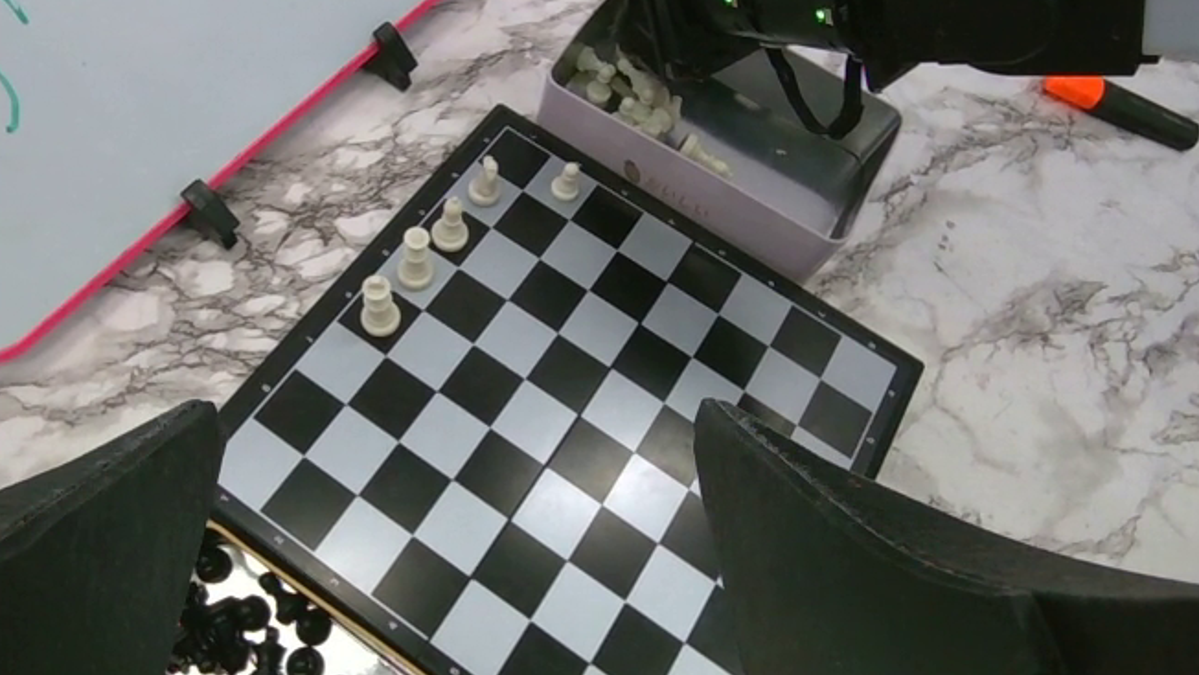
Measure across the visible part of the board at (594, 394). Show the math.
Real size ≈ 27.4 cm
Edges: (424, 673), (696, 228)
Size in the image = √((696 − 424)² + (673 − 228)²) = 522 px
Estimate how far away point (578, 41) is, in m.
0.48
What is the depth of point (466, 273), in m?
0.42
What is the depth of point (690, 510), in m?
0.38
